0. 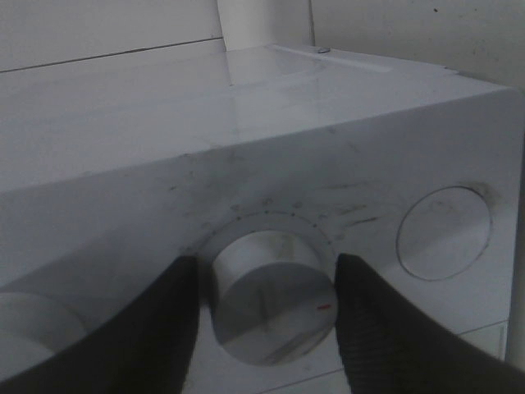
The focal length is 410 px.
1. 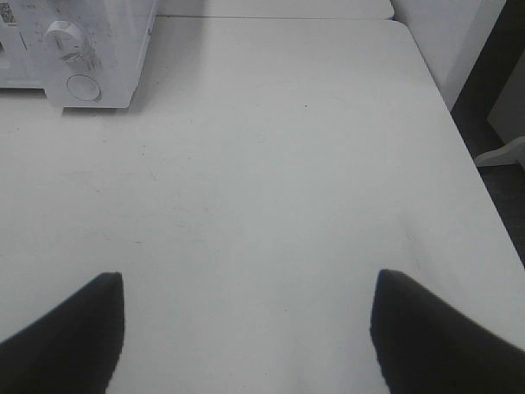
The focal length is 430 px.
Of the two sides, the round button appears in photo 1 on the left.
